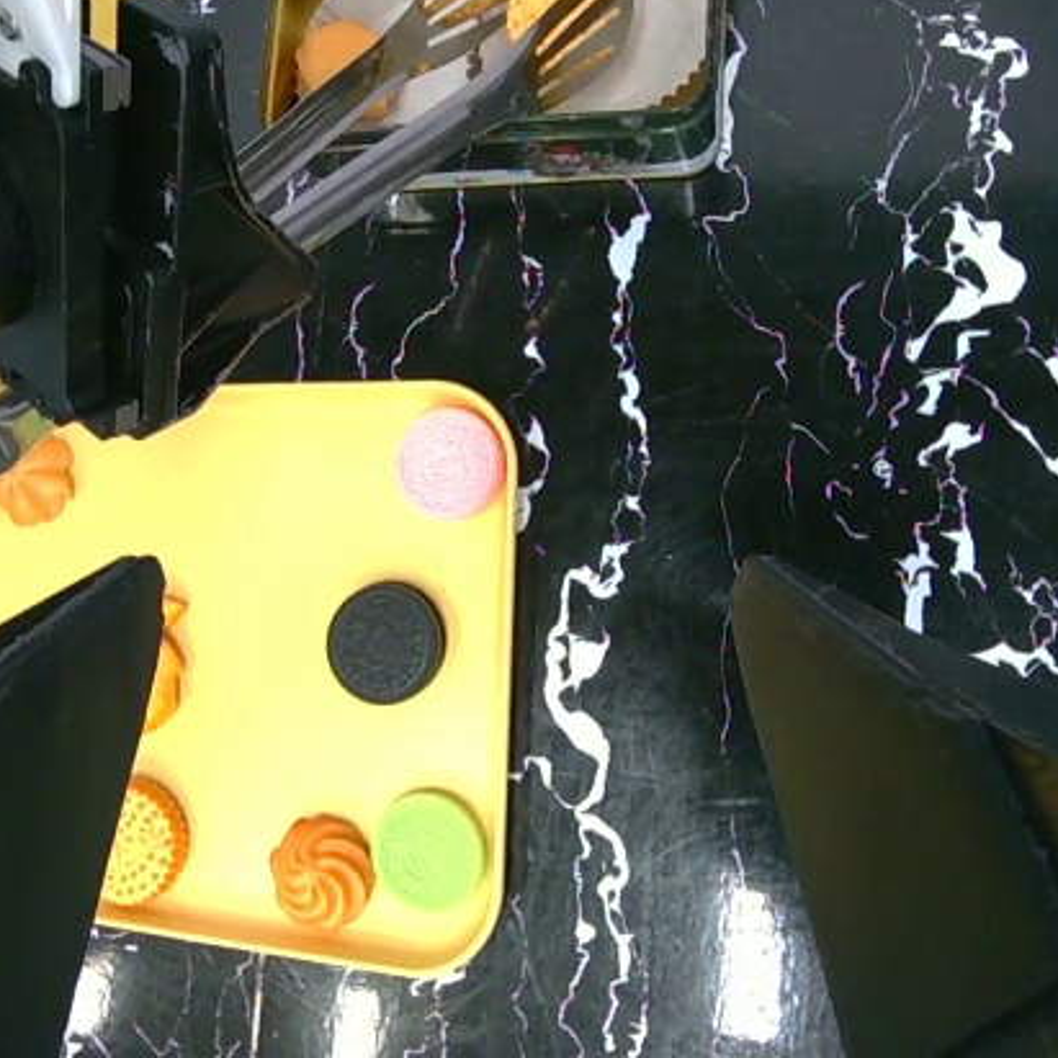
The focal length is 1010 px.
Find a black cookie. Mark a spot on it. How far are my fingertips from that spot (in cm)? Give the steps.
Where the fingertips would meet: at (443, 583), depth ≈ 14.9 cm
Black cookie: at (384, 647), depth ≈ 38.3 cm
Ahead = object depth − fingertip depth = 38.3 − 14.9 = 23.4 cm
Right of the fingertips ≈ -2.5 cm
Down from the fingertips ≈ 5.5 cm
Total distance = √(ahead² + right² + down²) = √(23.4² + (-2.5)² + 5.5²) = 24.2 cm
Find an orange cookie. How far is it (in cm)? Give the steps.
Pixel: (150, 840)
Opposite edges: (135, 905), (165, 790)
Size in the image = √((165 − 135)² + (905 − 790)²) = 119 px
Real size ≈ 4.6 cm
Depth = focal length × real size ÷ size in the image = 1010 × 4.6 ÷ 119 = 39.0 cm
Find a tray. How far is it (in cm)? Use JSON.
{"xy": [271, 510], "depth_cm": 41.8}
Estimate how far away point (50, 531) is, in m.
0.449
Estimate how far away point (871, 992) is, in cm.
10.1
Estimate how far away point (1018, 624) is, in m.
0.335
